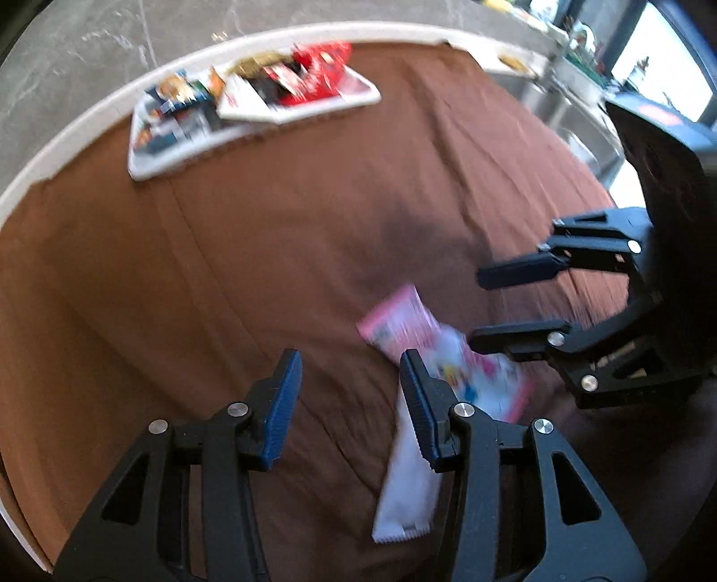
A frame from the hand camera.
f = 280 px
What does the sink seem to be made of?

It looks like it's made of shiny metal, probably stainless steel.

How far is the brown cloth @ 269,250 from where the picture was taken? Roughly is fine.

21 centimeters

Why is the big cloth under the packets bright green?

The cloth isn't green; it's brown.

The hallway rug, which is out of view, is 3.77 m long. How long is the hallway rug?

The hallway rug is 3.77 m long.

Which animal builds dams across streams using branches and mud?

Beavers build dams across streams using branches and mud.

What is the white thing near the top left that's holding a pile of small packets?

A tray

